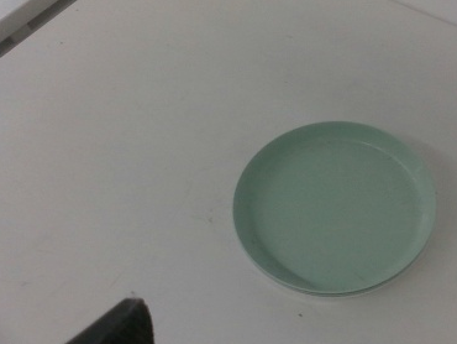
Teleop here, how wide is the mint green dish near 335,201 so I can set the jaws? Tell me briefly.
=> For the mint green dish near 335,201, the width is 7.3 inches.
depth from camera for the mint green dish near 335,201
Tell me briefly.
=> From the viewpoint of this photo, the mint green dish near 335,201 is 21.1 inches away.
